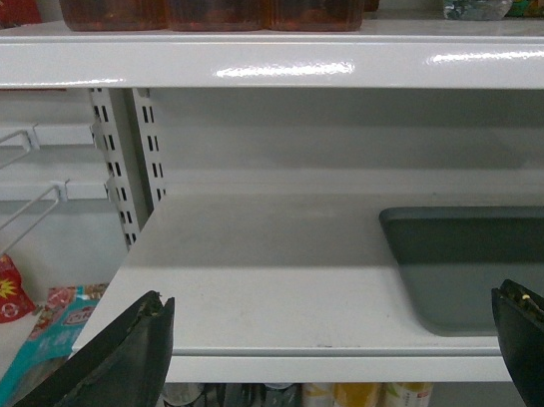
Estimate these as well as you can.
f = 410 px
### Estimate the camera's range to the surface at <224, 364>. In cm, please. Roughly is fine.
The surface at <224, 364> sits about 40 cm away.

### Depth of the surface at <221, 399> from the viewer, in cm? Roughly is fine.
Close to 63 cm.

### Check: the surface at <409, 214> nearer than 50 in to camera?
yep

